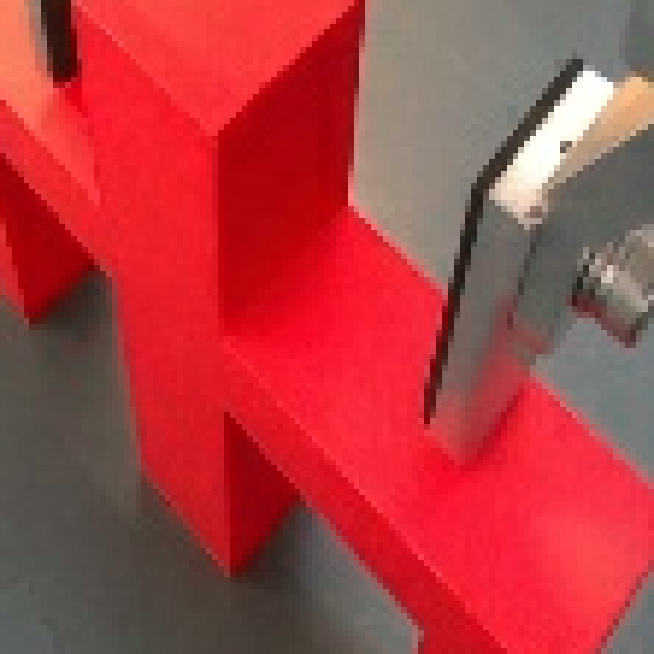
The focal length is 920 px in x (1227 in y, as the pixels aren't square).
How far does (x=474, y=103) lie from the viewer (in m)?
0.27

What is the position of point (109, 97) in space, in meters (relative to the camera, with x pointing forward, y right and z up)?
(0.133, -0.032, 0.025)

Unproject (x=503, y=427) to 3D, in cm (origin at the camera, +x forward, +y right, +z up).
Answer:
(13.9, 2.6, -1.1)

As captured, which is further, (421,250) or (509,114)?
(509,114)

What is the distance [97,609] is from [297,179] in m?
0.09

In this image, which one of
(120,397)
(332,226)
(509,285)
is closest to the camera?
(509,285)

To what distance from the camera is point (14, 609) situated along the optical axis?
190mm

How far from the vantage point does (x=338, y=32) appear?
0.429 ft

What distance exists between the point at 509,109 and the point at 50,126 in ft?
0.48

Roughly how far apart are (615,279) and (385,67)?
6.55 inches

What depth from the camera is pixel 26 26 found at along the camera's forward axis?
0.573 feet

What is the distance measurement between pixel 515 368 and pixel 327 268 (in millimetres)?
36

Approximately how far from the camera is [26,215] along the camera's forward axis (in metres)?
0.21

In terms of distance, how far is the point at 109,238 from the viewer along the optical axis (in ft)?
0.52

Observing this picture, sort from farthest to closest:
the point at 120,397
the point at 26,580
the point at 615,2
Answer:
the point at 615,2, the point at 120,397, the point at 26,580

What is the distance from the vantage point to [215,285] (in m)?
0.14

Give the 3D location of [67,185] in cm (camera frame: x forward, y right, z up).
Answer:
(16.2, -4.7, 1.9)

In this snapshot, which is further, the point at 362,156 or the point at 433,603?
the point at 362,156

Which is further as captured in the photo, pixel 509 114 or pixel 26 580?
pixel 509 114

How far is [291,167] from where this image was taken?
0.14 metres

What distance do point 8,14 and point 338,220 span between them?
74mm

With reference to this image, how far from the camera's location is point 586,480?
5.37 inches

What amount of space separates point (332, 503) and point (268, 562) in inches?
2.39
